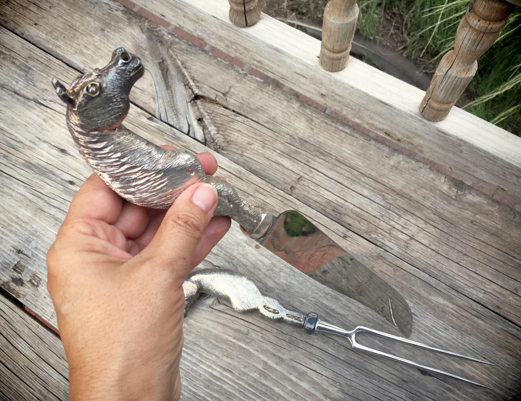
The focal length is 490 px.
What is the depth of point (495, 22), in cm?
33.3
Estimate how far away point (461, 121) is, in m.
0.43
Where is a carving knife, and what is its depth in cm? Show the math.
Position in the image: (185, 170)
Edges: (52, 84), (409, 321)
Size in the image = sqrt((409 - 52)**2 + (321 - 84)**2) = 429 px
True size ~ 27.4 cm
Distance from the camera = focal length * true size / size in the image = 490 * 27.4 / 429 = 31.3 cm
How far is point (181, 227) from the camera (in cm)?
29.8
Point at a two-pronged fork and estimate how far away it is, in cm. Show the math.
Position in the image: (276, 312)
Edges: (187, 279), (489, 387)
Size in the image = sqrt((489 - 187)**2 + (387 - 279)**2) = 321 px
True size ~ 25.8 cm
Distance from the camera = focal length * true size / size in the image = 490 * 25.8 / 321 = 39.4 cm
